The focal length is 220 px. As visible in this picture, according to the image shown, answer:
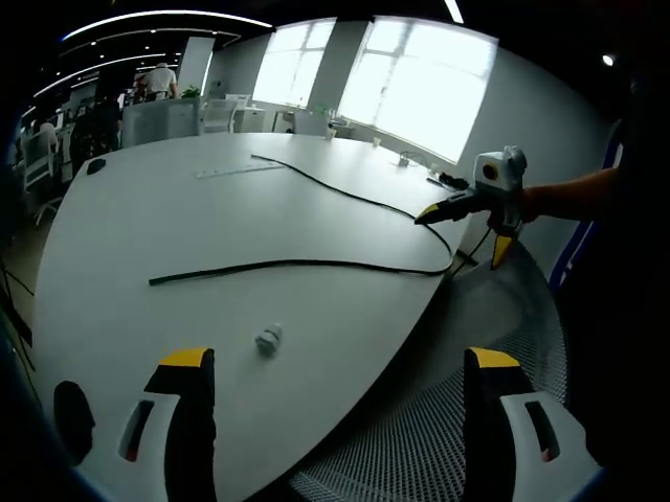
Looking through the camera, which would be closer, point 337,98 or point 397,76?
point 397,76

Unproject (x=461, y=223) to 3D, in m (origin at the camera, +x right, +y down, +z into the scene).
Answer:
(0.477, -0.116, 0.763)

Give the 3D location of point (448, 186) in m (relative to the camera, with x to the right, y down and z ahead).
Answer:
(0.802, -0.485, 1.423)

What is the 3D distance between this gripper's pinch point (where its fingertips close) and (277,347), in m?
0.13

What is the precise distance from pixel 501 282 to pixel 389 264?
20.6 centimetres

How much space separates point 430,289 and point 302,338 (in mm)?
253

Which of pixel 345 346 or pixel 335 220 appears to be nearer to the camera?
pixel 345 346

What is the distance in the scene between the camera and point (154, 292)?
20.4 centimetres

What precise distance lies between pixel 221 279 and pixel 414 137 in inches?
111.15

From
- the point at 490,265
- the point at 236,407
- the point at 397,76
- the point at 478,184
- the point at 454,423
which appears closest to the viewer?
the point at 454,423

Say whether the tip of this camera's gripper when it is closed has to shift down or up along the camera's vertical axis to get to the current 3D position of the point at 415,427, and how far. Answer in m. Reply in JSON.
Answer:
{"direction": "down", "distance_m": 0.102}

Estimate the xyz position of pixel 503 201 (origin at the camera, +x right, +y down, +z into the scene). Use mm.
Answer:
(251, -79, 264)

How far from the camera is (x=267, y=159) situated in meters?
0.71

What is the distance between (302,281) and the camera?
30.5cm

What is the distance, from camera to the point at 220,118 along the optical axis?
242.5 centimetres

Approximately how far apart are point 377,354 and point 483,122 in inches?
103.41

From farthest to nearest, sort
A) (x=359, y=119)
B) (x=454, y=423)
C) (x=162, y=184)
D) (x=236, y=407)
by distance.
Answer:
(x=359, y=119), (x=162, y=184), (x=236, y=407), (x=454, y=423)

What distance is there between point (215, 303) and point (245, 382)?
0.10m

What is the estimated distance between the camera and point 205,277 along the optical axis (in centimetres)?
25.5

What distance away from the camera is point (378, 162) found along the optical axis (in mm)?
1219

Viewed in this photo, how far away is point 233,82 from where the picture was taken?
161.67 inches

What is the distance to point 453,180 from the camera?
1.55 metres

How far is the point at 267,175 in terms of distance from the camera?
58.6 centimetres

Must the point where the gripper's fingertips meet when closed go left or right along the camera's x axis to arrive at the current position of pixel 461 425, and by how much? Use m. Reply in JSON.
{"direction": "right", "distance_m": 0.097}

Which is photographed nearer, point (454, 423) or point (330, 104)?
point (454, 423)

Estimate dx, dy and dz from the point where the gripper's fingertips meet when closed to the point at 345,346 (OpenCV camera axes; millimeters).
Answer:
(5, 50, 126)

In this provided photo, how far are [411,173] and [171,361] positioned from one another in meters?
1.44
